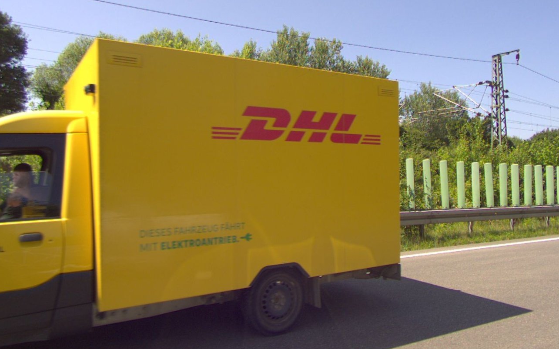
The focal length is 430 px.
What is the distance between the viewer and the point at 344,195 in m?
4.43

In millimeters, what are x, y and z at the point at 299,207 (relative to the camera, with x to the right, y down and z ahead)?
(188, 308, 4114)

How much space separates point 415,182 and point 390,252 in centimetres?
84

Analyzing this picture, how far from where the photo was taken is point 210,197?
380cm

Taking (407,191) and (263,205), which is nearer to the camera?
(263,205)

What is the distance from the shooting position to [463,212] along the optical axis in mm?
11283

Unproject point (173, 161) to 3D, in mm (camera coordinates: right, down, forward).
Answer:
(-1044, -128, 4169)

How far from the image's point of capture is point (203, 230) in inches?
144

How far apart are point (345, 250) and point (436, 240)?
145cm

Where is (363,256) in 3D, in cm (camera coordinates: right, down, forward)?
(96, 90, 495)

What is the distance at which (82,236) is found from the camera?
3.14 metres

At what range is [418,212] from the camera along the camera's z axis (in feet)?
16.6

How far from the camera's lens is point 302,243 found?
414cm

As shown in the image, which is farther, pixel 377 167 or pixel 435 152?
pixel 435 152

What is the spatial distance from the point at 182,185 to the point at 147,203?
2.97 ft

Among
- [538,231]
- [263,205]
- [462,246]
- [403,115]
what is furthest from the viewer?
[538,231]

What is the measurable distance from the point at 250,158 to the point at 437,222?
2.63 metres

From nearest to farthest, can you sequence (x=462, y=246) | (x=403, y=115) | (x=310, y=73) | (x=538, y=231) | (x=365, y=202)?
(x=310, y=73) < (x=365, y=202) < (x=403, y=115) < (x=462, y=246) < (x=538, y=231)

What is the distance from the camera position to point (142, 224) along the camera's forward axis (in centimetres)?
343

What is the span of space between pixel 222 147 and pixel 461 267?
16.7 feet

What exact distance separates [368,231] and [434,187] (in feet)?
3.86

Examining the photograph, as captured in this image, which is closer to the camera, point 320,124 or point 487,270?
point 320,124

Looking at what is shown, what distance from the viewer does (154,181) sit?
4355 mm
